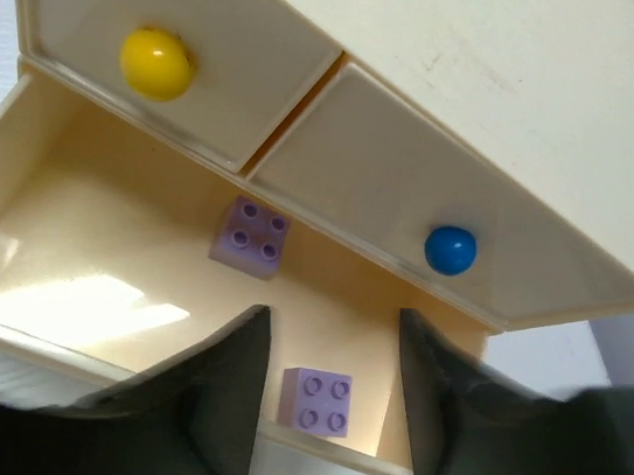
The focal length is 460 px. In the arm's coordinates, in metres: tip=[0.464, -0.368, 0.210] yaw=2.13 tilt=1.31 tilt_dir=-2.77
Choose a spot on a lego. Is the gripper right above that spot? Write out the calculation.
Lego: at (315, 396)
Where the gripper would land: (222, 359)
Error right in the image ≈ 0.044 m
Error up in the image ≈ -0.017 m
Image right, in the arm's axes = (cos(yaw), sin(yaw)) = (cos(2.13), sin(2.13)) = (-0.531, 0.848)
Image up, in the arm's axes = (-sin(yaw), cos(yaw)) = (-0.848, -0.531)
Move = error right × image right + error up × image up = 0.044 × (-0.531, 0.848) + (-0.017) × (-0.848, -0.531) = (-0.009, 0.046) m
New position = tip + move = (0.464, -0.368) + (-0.009, 0.046) = (0.455, -0.322) m
Distance to move = √((-0.009)² + 0.046²) = 0.047 m
Lined up (within 0.02 m)? 0.047 ≥ 0.02, so no
